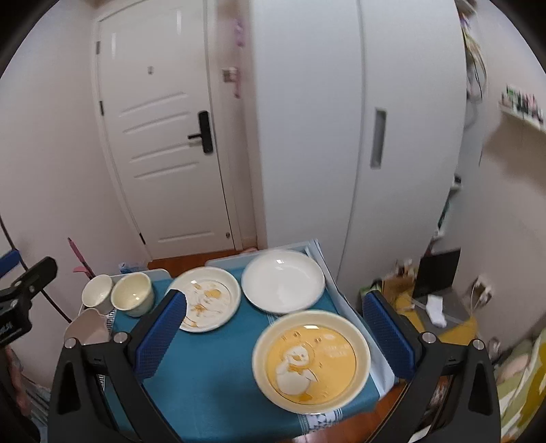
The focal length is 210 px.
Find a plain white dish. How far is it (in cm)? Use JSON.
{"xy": [281, 280], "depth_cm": 46.5}
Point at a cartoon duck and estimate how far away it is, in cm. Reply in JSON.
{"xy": [294, 376], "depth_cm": 28.8}
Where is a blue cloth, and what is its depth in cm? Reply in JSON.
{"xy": [203, 388], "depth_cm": 27.2}
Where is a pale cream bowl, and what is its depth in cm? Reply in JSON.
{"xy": [131, 292], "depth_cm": 41.0}
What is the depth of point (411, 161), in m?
0.593
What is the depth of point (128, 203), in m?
1.215
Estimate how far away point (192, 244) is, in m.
1.545
